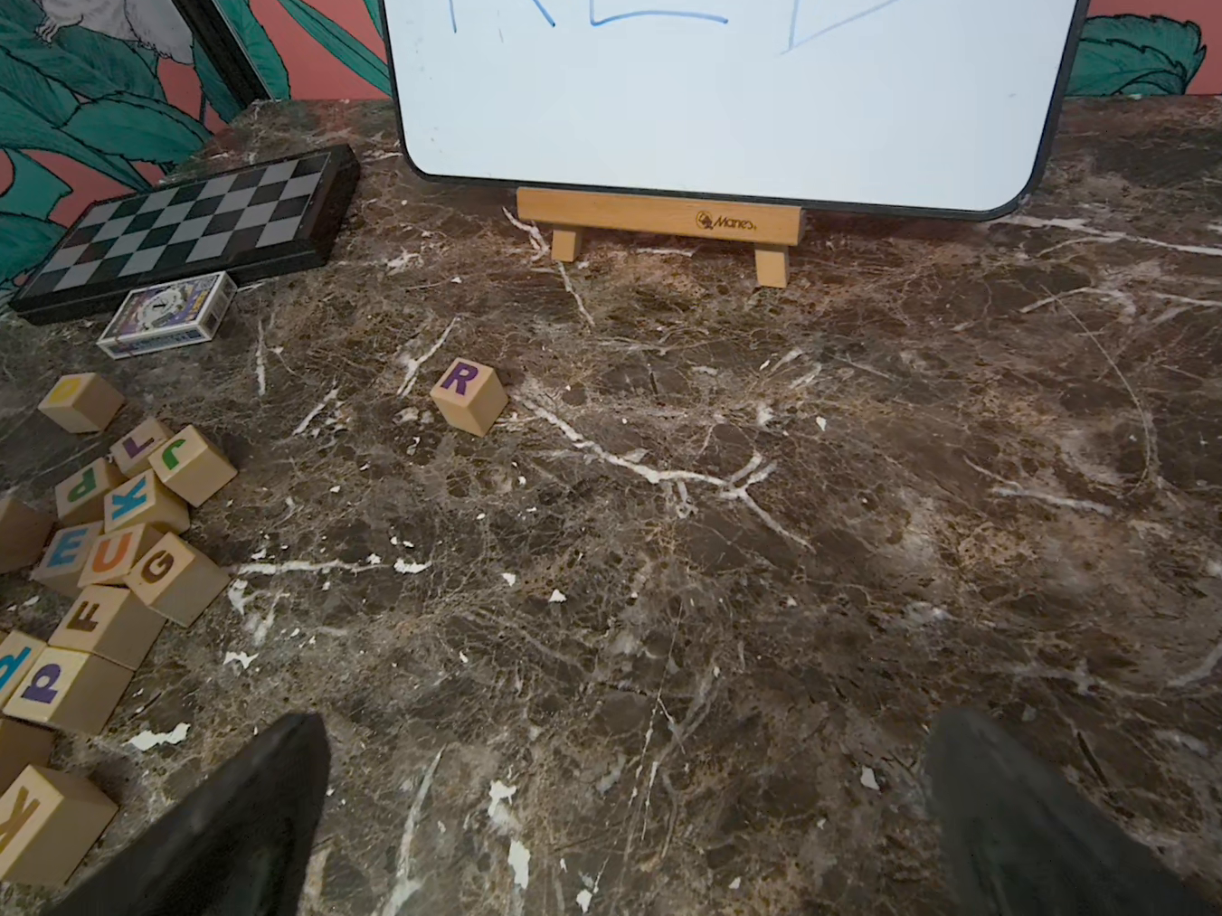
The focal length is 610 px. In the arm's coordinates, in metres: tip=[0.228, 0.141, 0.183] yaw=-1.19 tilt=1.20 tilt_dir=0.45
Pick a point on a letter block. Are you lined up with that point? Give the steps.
Letter block: at (40, 831)
Going straight down, the gripper lands at: (709, 873)
Error right in the image ≈ -0.271 m
Error up in the image ≈ 0.014 m
Image right, in the arm's axes = (cos(yaw), sin(yaw)) = (cos(-1.19), sin(-1.19)) = (0.372, -0.928)
Image up, in the arm's axes = (-sin(yaw), cos(yaw)) = (0.928, 0.372)
Move = error right × image right + error up × image up = -0.271 × (0.372, -0.928) + 0.014 × (0.928, 0.372) = (-0.088, 0.257) m
New position = tip + move = (0.228, 0.141) + (-0.088, 0.257) = (0.140, 0.398) m
Length of the move = √((-0.088)² + 0.257²) = 0.272 m
Lined up (within 0.02 m)? 0.272 ≥ 0.02, so no
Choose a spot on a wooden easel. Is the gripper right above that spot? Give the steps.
Wooden easel: at (763, 224)
Going straight down, the gripper lands at: (709, 873)
Error right in the image ≈ 0.063 m
Error up in the image ≈ 0.281 m
Image right, in the arm's axes = (cos(yaw), sin(yaw)) = (cos(-1.19), sin(-1.19)) = (0.372, -0.928)
Image up, in the arm's axes = (-sin(yaw), cos(yaw)) = (0.928, 0.372)
Move = error right × image right + error up × image up = 0.063 × (0.372, -0.928) + 0.281 × (0.928, 0.372) = (0.284, 0.046) m
New position = tip + move = (0.228, 0.141) + (0.284, 0.046) = (0.512, 0.187) m
Length of the move = √(0.284² + 0.046²) = 0.288 m
Lined up (within 0.02 m)? 0.288 ≥ 0.02, so no
